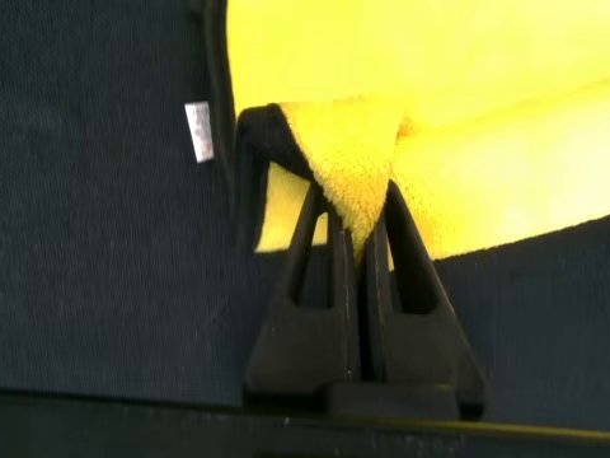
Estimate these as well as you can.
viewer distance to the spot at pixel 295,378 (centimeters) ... 7.6
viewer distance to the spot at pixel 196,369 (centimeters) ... 19.0
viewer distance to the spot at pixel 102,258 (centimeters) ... 17.8
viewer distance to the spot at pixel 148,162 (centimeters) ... 17.9
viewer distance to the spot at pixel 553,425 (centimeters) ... 24.0
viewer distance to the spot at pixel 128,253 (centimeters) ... 18.0
